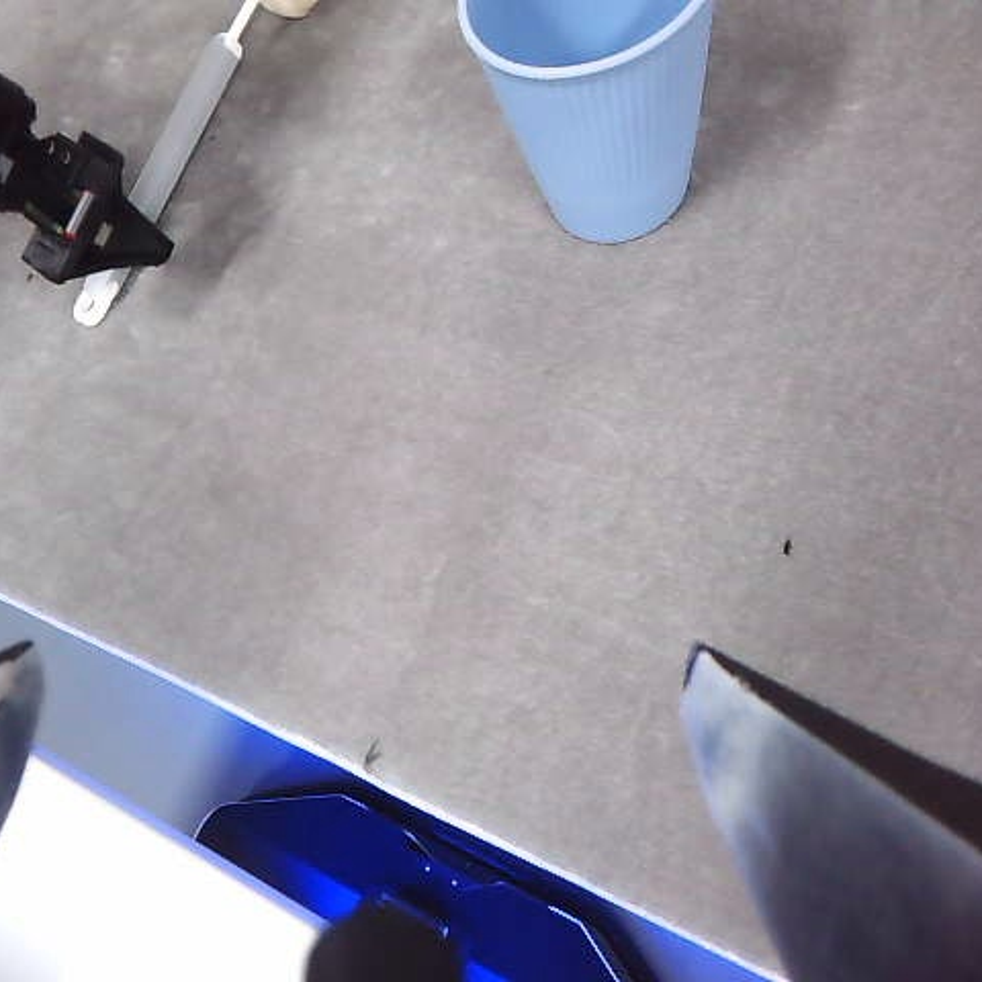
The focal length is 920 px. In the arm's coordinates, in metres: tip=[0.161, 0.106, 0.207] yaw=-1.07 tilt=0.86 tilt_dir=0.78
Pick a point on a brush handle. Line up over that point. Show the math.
Brush handle: at (179, 144)
Going straight down, the gripper lands at: (549, 819)
Gap right in the picture ~ -0.156 m
Gap up in the picture ~ 0.325 m
Picture right, in the arm's axes = (cos(yaw), sin(yaw)) = (cos(-1.07), sin(-1.07)) = (0.480, -0.877)
Picture up, in the arm's axes = (-sin(yaw), cos(yaw)) = (0.877, 0.480)
Move = gap right * picture right + gap up * picture up = -0.156 * (0.480, -0.877) + 0.325 * (0.877, 0.480) = (0.210, 0.293) m
Goal = tip + move = (0.161, 0.106) + (0.210, 0.293) = (0.371, 0.399) m
Length of the move = sqrt(0.210**2 + 0.293**2) = 0.360 m
Lined up already (within 0.02 m)? 0.360 >= 0.02, so no
